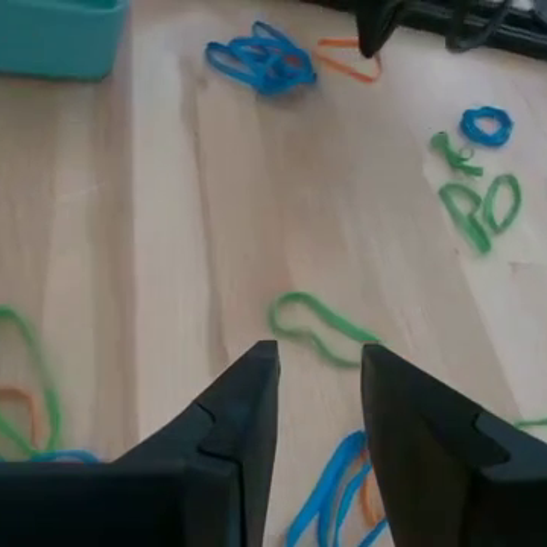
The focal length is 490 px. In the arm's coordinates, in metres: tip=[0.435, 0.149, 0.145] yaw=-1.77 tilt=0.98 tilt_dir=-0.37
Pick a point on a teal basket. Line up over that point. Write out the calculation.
Teal basket: pixel (50, 38)
Spot straight below the gripper: (221, 492)
Offset right in the image ≈ -0.129 m
Offset up in the image ≈ 0.242 m
Image right, in the arm's axes = (cos(yaw), sin(yaw)) = (cos(-1.77), sin(-1.77)) = (-0.198, -0.980)
Image up, in the arm's axes = (-sin(yaw), cos(yaw)) = (0.980, -0.198)
Move = offset right × image right + offset up × image up = -0.129 × (-0.198, -0.980) + 0.242 × (0.980, -0.198) = (0.263, 0.079) m
Goal = tip + move = (0.435, 0.149) + (0.263, 0.079) = (0.698, 0.228) m
Distance to move = √(0.263² + 0.079²) = 0.275 m
Lined up before the move (within 0.02 m)? 0.275 ≥ 0.02, so no
